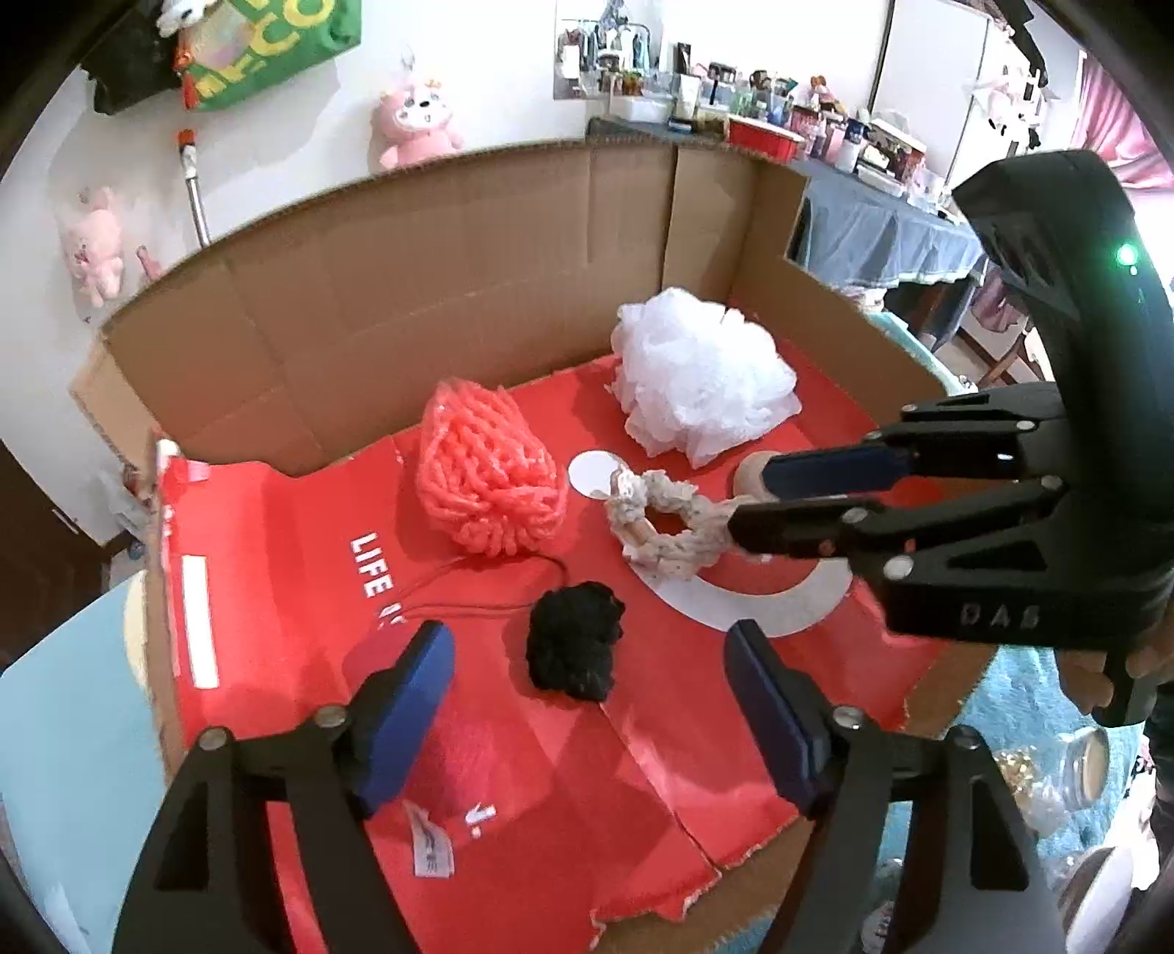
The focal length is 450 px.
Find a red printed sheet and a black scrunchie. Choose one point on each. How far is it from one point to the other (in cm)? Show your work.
Red printed sheet: at (294, 610), depth ~ 16.0 cm
Black scrunchie: at (574, 648), depth ~ 14.3 cm
Difference across the image ~ 12.2 cm
Depth difference = 16.0 - 14.3 = 1.7 cm
Total distance = sqrt(difference across the image**2 + depth difference**2) = sqrt(12.2**2 + 1.7**2) = 12.3 cm
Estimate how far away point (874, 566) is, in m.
0.10
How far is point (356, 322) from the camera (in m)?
0.17
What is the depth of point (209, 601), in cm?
13.4
